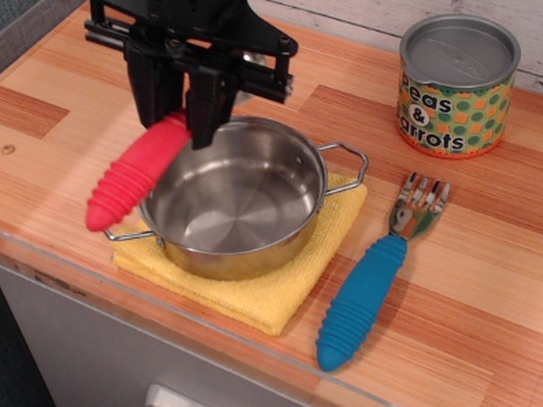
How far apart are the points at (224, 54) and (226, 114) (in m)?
0.048
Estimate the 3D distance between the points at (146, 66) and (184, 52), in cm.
1.8
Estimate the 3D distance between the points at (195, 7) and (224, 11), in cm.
2.2
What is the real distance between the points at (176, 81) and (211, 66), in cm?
4.9
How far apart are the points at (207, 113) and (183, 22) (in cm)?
4.4
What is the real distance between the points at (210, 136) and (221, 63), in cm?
4.0
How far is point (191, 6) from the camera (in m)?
0.345
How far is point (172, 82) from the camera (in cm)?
40.0
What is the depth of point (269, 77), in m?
0.364
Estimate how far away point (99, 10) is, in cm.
37.7
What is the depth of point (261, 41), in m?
0.352
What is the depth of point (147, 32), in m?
0.370
